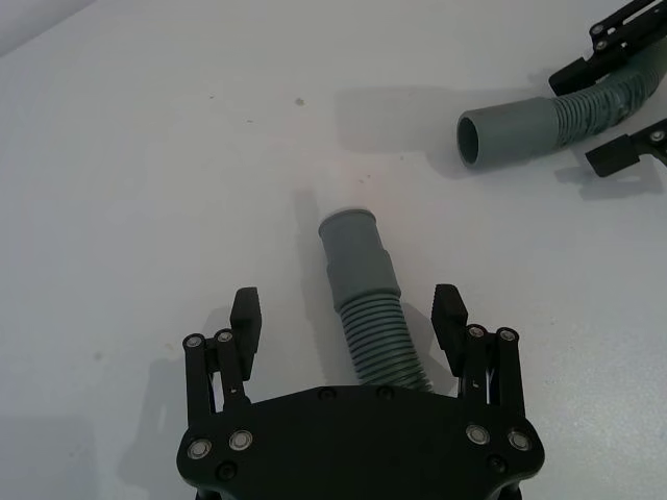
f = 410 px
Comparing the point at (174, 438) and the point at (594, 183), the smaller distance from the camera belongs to the point at (174, 438).
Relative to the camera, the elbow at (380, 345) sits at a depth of 14cm.
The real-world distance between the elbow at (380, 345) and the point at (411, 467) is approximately 6cm.
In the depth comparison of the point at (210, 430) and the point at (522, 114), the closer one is the point at (210, 430).
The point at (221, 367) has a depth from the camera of 12cm.
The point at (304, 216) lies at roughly 17cm from the camera.
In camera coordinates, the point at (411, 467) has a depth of 9cm.
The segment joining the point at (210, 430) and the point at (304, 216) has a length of 9cm.
